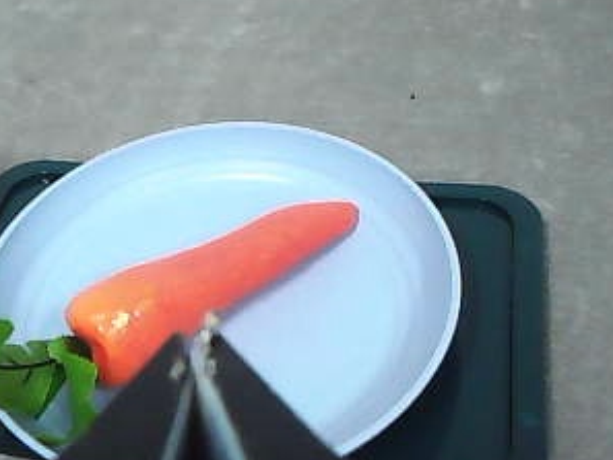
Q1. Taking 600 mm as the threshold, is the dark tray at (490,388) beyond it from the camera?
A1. No

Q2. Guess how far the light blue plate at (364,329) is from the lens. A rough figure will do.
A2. About 382 mm

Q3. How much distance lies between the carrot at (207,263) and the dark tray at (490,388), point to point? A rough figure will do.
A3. About 117 mm

